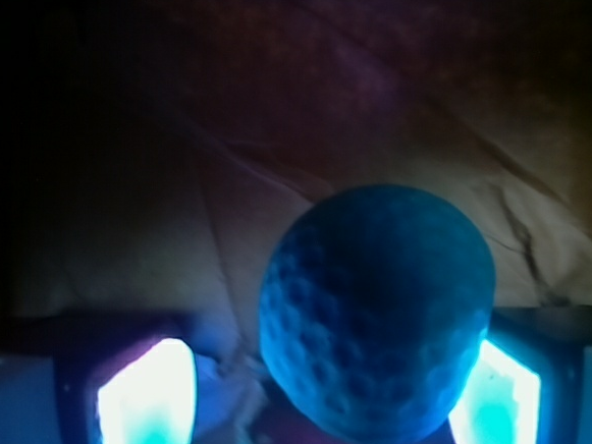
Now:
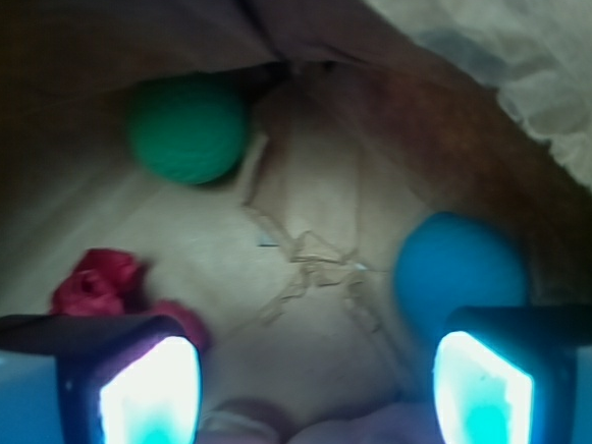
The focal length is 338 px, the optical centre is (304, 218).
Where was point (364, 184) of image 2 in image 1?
[230, 229]
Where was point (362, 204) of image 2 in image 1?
[236, 263]
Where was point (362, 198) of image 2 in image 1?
[233, 252]
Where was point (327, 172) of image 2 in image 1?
[162, 229]
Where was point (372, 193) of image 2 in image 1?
[248, 240]
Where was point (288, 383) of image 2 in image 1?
out of view
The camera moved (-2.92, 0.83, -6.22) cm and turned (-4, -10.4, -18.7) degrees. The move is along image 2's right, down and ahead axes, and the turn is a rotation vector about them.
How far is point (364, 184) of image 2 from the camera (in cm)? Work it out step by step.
In image 1: (230, 229)
Lens distortion: small
Corrected for the turn = (230, 229) rotated by (4, 10.4, 18.7) degrees = (296, 192)
Parallax in x = 296 - 364 = -68 px
Pixels from centre = 296 - 304 = -8 px
Depth = (focal length * move right - pixels from centre * move ahead) / parallax = (338 * (-2.92) - (-8) * (-6.22)) / (-68) = (-986.96 - 49.76) / (-68) = -1036.72 / (-68) = 15.2 cm
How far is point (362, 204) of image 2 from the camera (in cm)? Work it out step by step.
In image 1: (236, 263)
Lens distortion: small
Corrected for the turn = (236, 263) rotated by (4, 10.4, 18.7) degrees = (291, 225)
Parallax in x = 291 - 362 = -71 px
Pixels from centre = 291 - 304 = -13 px
Depth = (focal length * move right - pixels from centre * move ahead) / parallax = (338 * (-2.92) - (-13) * (-6.22)) / (-71) = (-986.96 - 80.86) / (-71) = -1067.82 / (-71) = 15.0 cm
